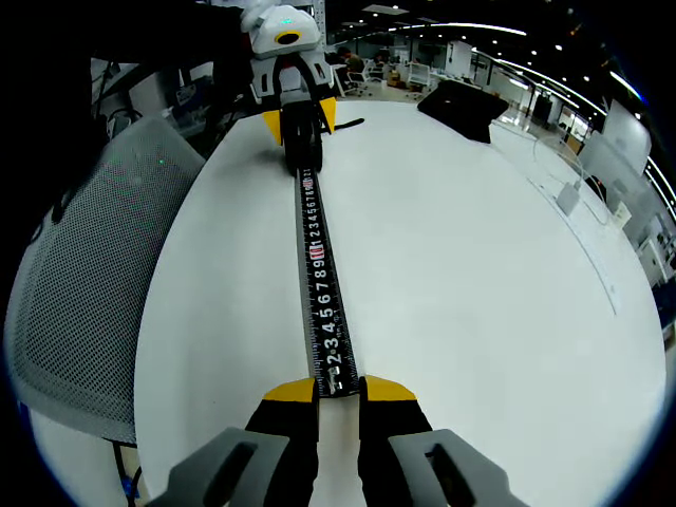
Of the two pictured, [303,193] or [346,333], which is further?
[303,193]

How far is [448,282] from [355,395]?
110mm

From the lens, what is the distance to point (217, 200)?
24.3cm

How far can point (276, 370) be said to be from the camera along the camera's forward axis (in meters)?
0.13

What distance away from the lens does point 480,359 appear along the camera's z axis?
12.7cm

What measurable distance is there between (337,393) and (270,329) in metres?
0.07

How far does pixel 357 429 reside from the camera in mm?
107

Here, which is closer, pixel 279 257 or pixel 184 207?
pixel 279 257

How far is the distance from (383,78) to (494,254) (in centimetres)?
492.9

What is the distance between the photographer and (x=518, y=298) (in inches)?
5.92

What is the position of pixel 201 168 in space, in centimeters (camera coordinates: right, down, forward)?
(-25.4, -18.1, 32.0)

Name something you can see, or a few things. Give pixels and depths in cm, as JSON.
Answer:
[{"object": "blade", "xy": [320, 306], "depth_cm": 14.3}]

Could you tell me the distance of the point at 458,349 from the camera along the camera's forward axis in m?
0.13

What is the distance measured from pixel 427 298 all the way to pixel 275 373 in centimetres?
12.0

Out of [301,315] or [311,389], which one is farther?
[301,315]

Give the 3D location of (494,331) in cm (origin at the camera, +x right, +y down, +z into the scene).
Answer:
(11.8, 4.8, 13.7)

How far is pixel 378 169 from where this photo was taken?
0.845ft

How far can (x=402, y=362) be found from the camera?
0.13 metres
